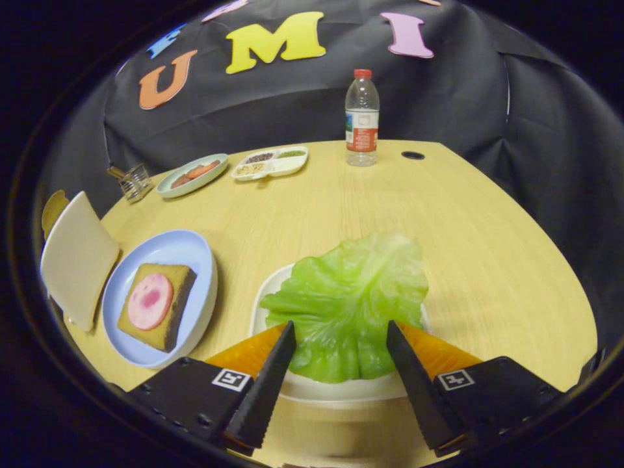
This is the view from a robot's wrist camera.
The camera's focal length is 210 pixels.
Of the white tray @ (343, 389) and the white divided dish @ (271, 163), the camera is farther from the white divided dish.
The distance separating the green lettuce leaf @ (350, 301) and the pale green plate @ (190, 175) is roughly fifty-two centimetres.
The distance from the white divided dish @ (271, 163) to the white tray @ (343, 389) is forty-five centimetres.
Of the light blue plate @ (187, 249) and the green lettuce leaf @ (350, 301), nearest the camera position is the green lettuce leaf.
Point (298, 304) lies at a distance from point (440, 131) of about eighty-three centimetres.
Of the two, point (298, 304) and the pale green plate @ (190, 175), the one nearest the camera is point (298, 304).
